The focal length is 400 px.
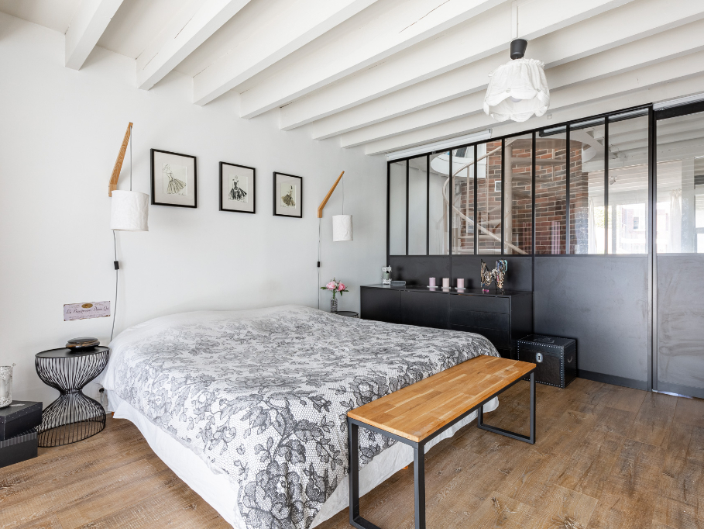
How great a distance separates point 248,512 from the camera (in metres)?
1.37

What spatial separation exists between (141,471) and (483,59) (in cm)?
341

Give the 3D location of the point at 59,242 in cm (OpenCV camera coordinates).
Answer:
(-200, -15, 278)

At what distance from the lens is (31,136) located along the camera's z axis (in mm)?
2680

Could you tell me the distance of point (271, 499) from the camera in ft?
4.50

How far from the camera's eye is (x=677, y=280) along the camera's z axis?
326 cm

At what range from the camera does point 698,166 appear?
315 centimetres

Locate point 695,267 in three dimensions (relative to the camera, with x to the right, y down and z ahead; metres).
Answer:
(2.84, 0.02, 3.17)

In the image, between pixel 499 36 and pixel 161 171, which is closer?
pixel 499 36

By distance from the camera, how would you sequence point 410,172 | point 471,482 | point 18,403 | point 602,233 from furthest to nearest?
point 410,172
point 602,233
point 18,403
point 471,482

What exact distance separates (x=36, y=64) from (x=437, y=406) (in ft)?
10.8

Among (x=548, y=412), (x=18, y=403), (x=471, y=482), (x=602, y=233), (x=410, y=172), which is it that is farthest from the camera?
(x=410, y=172)

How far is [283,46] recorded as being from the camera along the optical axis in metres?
2.50

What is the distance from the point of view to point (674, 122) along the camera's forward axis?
3.28 m

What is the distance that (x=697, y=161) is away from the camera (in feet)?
10.3

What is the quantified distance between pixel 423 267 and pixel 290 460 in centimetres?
376

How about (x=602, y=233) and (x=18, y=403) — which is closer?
(x=18, y=403)

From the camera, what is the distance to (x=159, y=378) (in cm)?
211

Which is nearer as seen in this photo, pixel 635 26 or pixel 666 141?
pixel 635 26

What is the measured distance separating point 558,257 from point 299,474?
341 cm

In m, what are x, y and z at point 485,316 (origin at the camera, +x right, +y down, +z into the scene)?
(1.33, 0.52, 3.89)

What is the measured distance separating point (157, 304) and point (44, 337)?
725mm

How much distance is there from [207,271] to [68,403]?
134 cm
